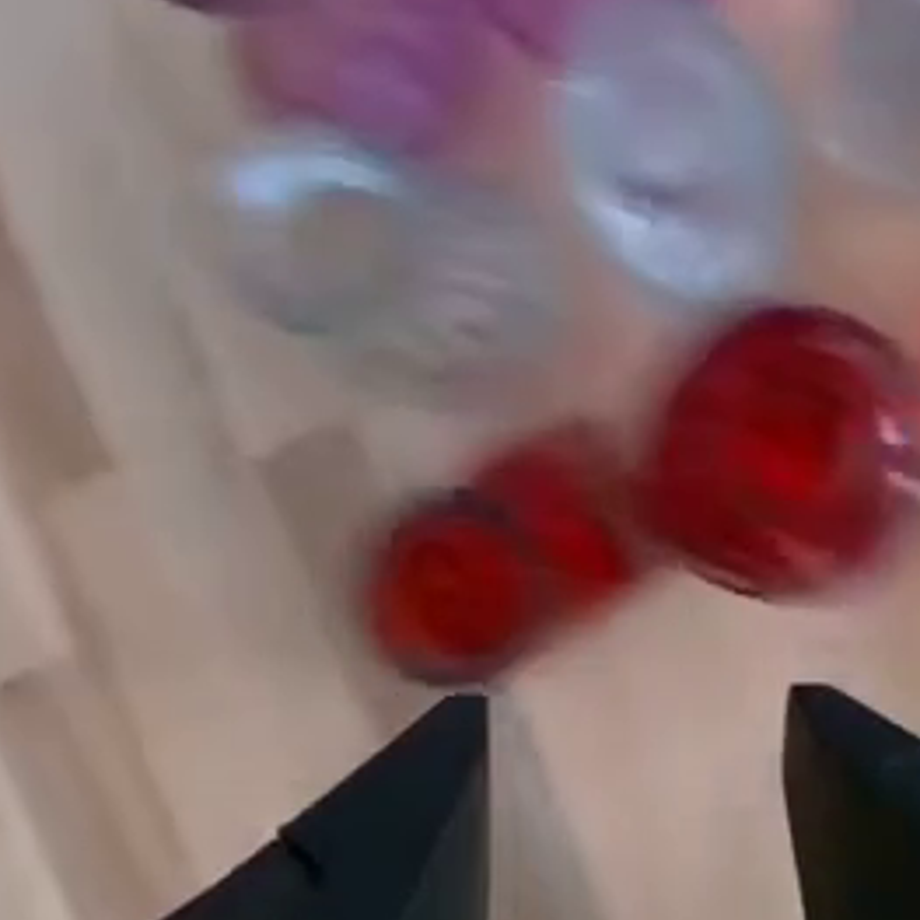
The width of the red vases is 4.4cm.
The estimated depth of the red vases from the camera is 18.2cm.
